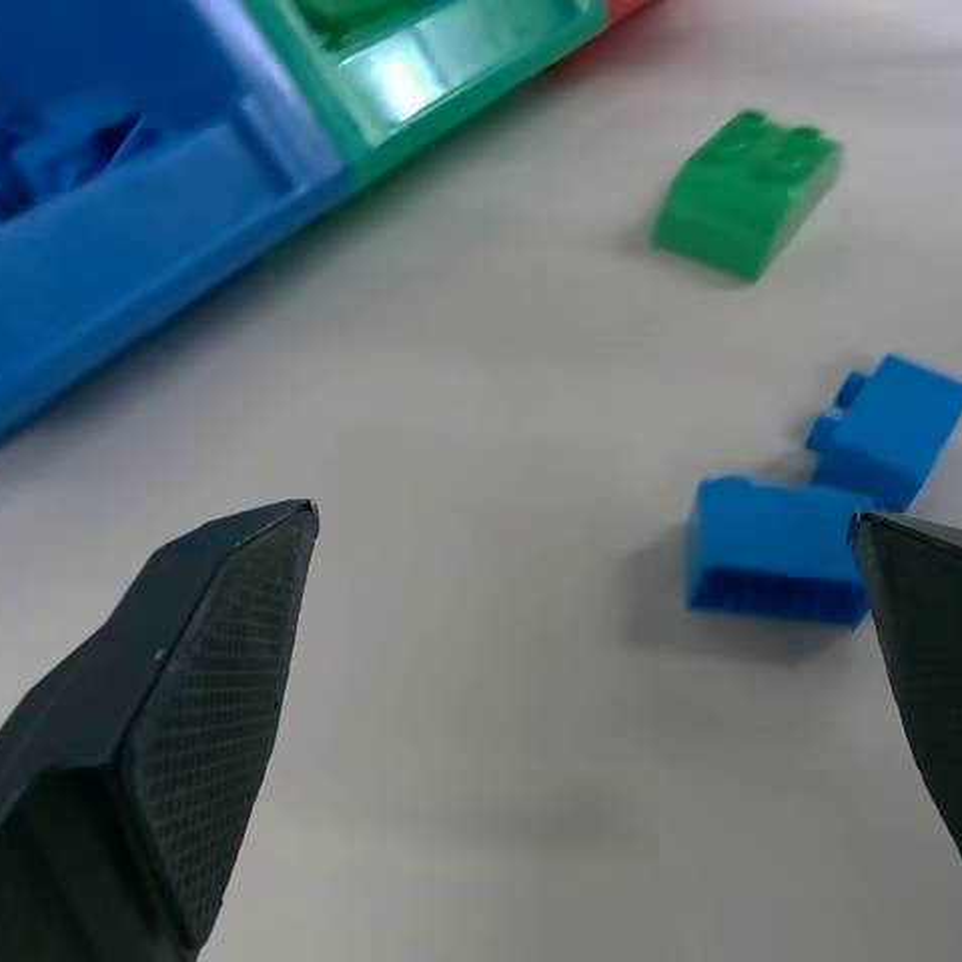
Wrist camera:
the small green block at pixel (752,185) aperture needed (centimetres) = 3.4
real distance the small green block at pixel (752,185) to the blue bin at pixel (97,155) (centimetres) = 16.4
the blue block at pixel (768,552) z-depth (centimetres) = 13.6
the blue bin camera range (centimetres) = 19.0
